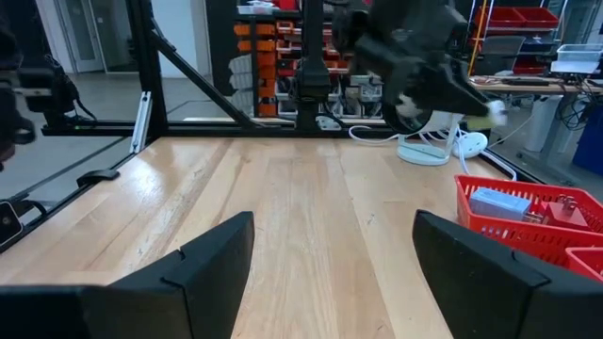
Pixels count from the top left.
- Let me know how far beyond point (x=424, y=296) point (x=83, y=67) sits along the viewing direction. Answer in m. Use a full sentence.
- Along the optical axis, point (x=83, y=67) lies beyond point (x=424, y=296) by 4.40 meters.
- Which of these two is further from the camera: point (x=89, y=271), point (x=584, y=175)? Use a full sentence.
- Of point (x=89, y=271) and point (x=584, y=175), the one with the larger depth is point (x=584, y=175).
- Would you say point (x=216, y=60) or point (x=218, y=298) is farther from the camera? Use a full sentence.
- Of point (x=216, y=60) and point (x=218, y=298), the camera is farther from point (x=216, y=60).
- From where this photo was taken, how far away is point (x=47, y=159)? Answer in m. Tell me briefly.
- In camera coordinates, point (x=47, y=159) has a depth of 2.58 meters.
- If I drew a straight line from point (x=216, y=60) to point (x=89, y=271), how long would it be? Answer in m. Use a full sentence.
- Measured point to point, point (x=216, y=60) and point (x=89, y=271) are 3.18 meters apart.
